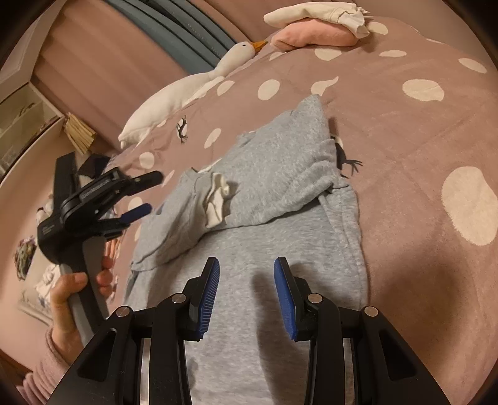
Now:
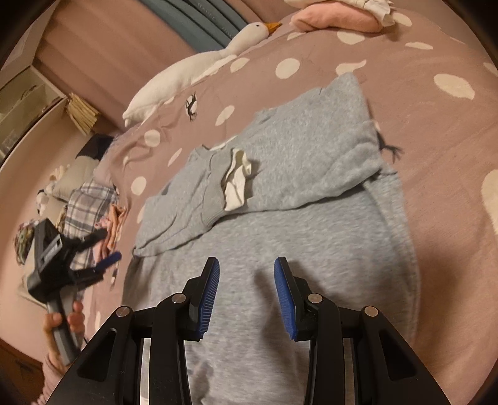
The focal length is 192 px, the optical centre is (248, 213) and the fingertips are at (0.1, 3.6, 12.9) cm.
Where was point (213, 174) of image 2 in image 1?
[198, 195]
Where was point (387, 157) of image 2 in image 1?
[346, 170]
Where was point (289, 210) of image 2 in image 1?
[259, 225]
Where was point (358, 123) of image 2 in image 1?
[317, 143]
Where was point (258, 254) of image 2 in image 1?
[232, 263]
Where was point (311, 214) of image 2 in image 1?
[276, 227]
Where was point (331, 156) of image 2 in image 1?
[290, 176]
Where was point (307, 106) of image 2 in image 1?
[279, 129]
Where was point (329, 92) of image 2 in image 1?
[296, 115]
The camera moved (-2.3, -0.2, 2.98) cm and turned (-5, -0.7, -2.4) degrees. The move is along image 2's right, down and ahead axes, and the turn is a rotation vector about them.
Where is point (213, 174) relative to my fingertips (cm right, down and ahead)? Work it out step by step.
Match in image 1: (198, 195)
Lens distortion: too large to triangulate
Estimated depth: about 23.2 cm
Right of the camera: about -4.3 cm
Down from the camera: about -4.9 cm
From the fingertips = (right, down, depth) - fingertips = (-4.3, -4.9, 23.2) - (0.1, 3.6, 12.9) = (-4.4, -8.5, 10.3) cm
Between the fingers? no
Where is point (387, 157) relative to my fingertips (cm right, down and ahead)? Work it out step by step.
Match in image 1: (346, 170)
Lens distortion: too large to triangulate
Estimated depth: about 13.2 cm
Right of the camera: about 12.3 cm
Down from the camera: about -5.0 cm
From the fingertips = (right, down, depth) - fingertips = (12.3, -5.0, 13.2) - (0.1, 3.6, 12.9) = (12.2, -8.6, 0.3) cm
Between the fingers? no
